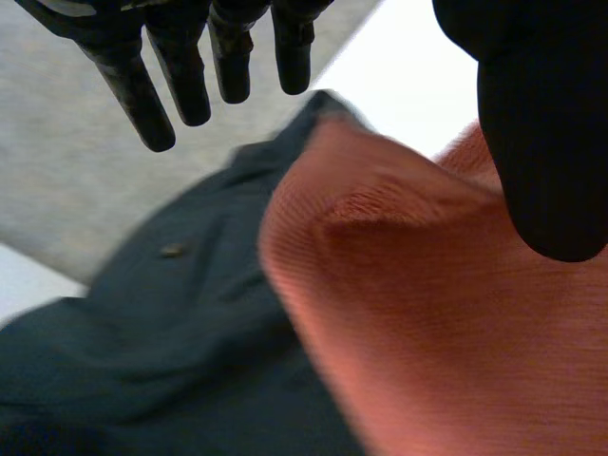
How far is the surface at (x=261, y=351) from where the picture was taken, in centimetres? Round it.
About 17 centimetres

